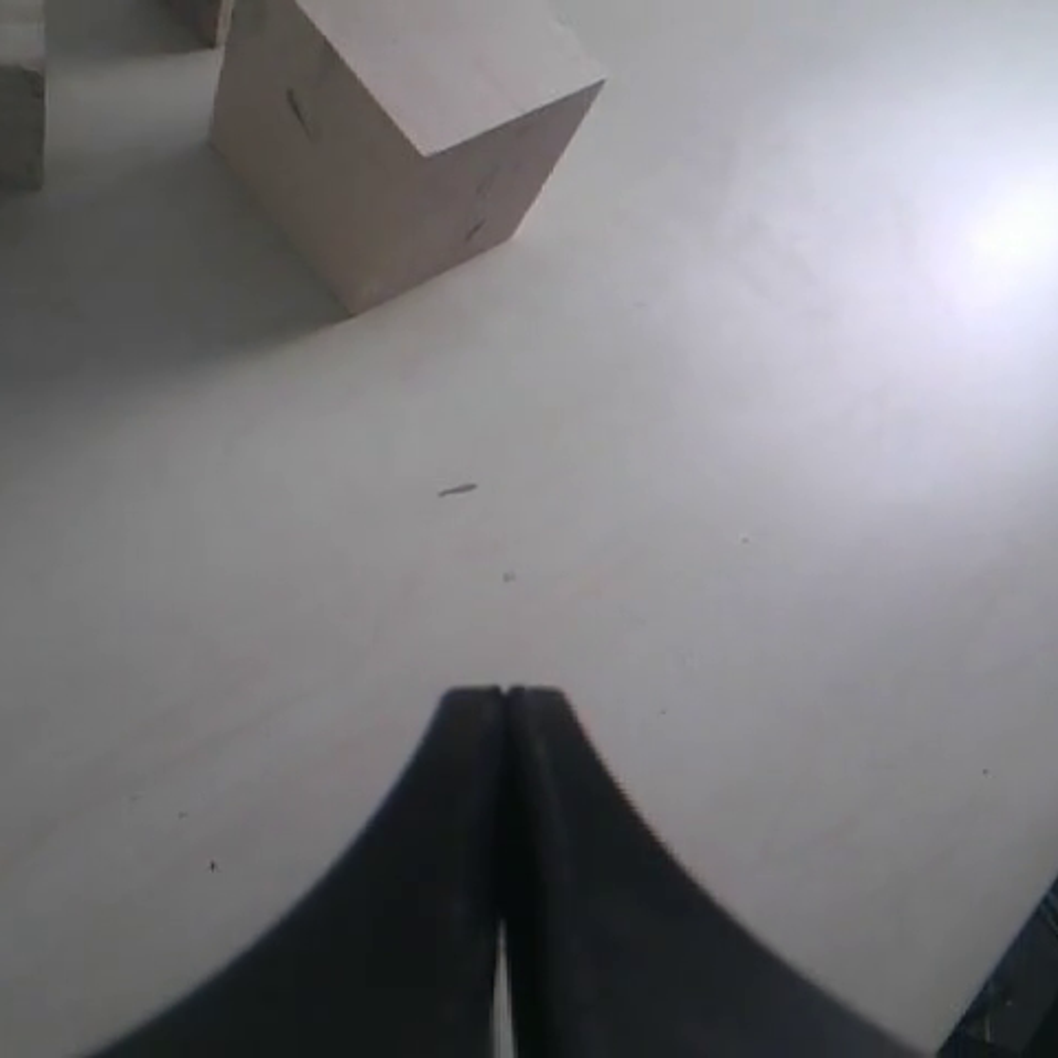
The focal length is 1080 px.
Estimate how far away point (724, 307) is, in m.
0.424
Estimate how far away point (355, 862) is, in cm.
8.1
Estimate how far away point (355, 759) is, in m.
0.295
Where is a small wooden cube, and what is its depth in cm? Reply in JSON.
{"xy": [397, 131], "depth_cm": 29.4}
